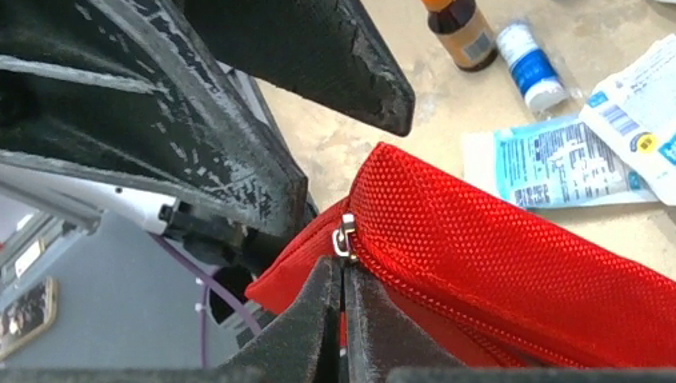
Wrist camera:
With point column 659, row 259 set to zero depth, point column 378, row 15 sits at 27.0 cm.
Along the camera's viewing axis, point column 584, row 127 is 44.3 cm out.
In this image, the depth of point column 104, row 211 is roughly 81.6 cm.
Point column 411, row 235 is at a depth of 11.9 cm.
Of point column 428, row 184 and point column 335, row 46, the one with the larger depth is point column 335, row 46.
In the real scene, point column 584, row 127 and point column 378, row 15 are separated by 29.8 cm, point to point.
